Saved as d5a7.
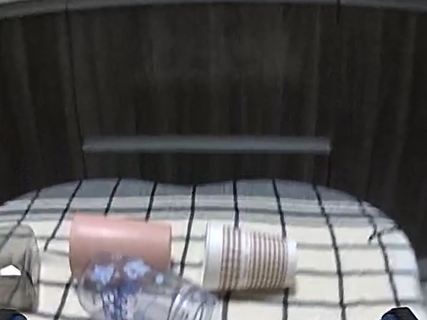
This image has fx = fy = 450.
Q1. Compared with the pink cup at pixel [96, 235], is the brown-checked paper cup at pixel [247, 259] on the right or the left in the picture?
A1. right

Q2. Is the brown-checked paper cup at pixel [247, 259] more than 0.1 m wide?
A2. nope

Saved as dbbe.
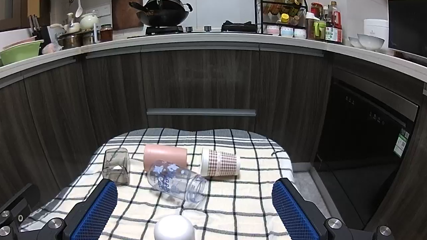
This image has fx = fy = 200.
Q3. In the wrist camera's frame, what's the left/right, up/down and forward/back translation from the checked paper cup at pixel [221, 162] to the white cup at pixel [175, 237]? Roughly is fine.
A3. left: 0.09 m; down: 0.08 m; back: 0.21 m

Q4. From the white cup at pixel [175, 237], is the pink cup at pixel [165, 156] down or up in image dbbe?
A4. up

